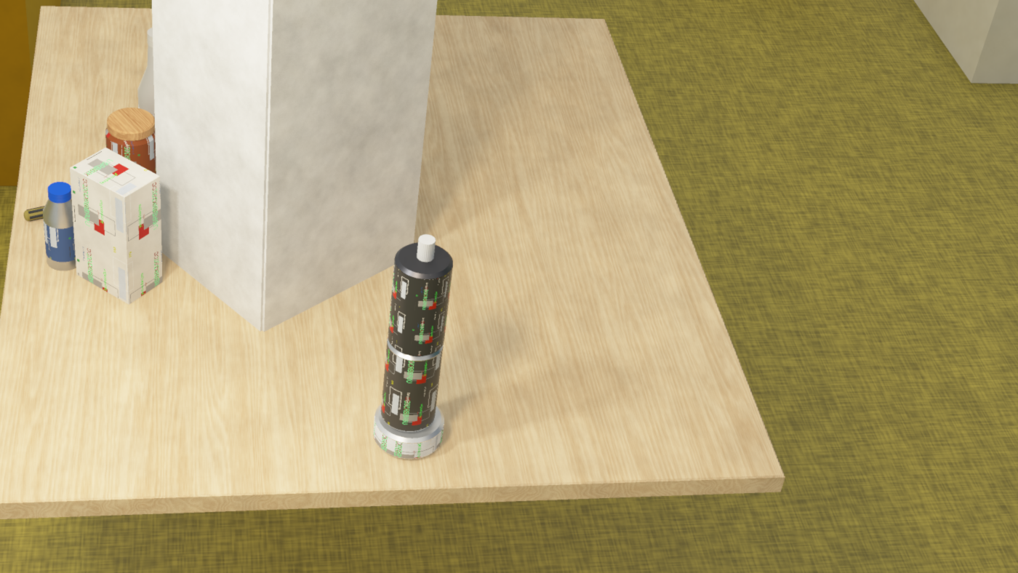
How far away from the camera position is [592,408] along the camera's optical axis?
2078mm

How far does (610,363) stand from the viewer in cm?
215.0

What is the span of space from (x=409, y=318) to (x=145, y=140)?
1.928 feet

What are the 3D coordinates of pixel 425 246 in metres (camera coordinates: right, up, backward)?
(-0.093, 0.044, -1.807)

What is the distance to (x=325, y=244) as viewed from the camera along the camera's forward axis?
2122mm

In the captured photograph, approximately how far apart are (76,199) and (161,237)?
0.511 ft

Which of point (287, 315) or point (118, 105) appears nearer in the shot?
point (287, 315)

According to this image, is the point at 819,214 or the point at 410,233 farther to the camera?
the point at 819,214

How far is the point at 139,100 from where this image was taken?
228.1 cm

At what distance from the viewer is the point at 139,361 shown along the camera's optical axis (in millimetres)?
2049

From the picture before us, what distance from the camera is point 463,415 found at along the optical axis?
204.0 cm

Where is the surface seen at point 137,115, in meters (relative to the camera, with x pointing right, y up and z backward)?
(-0.511, 0.234, -2.232)

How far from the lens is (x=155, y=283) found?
7.095 ft

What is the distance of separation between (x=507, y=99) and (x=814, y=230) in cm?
119.5

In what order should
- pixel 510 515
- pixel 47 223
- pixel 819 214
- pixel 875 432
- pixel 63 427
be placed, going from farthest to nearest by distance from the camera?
pixel 819 214 > pixel 875 432 > pixel 510 515 > pixel 47 223 > pixel 63 427

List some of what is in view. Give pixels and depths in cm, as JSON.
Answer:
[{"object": "bottle", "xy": [59, 227], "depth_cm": 212.6}, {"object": "box", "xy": [117, 225], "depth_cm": 206.1}]

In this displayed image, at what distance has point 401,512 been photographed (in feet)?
9.18

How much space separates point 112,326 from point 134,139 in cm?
27.4
